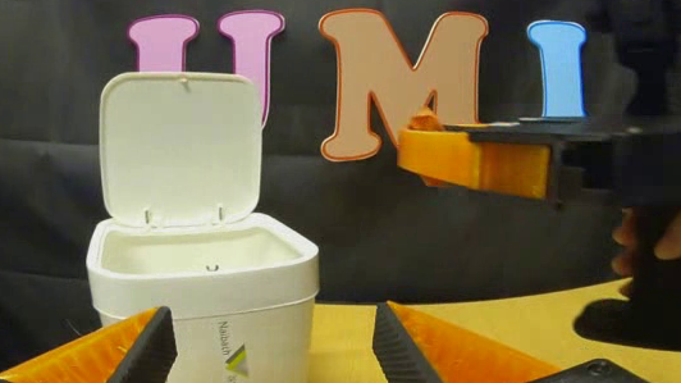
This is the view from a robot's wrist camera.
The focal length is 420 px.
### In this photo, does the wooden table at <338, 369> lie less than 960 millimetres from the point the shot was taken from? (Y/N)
Y.

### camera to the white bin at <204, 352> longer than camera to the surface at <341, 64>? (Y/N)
N.

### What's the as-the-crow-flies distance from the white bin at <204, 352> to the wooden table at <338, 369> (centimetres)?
32.1

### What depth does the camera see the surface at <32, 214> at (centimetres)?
69.0

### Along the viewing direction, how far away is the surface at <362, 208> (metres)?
0.767

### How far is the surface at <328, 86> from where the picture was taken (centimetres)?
69.4

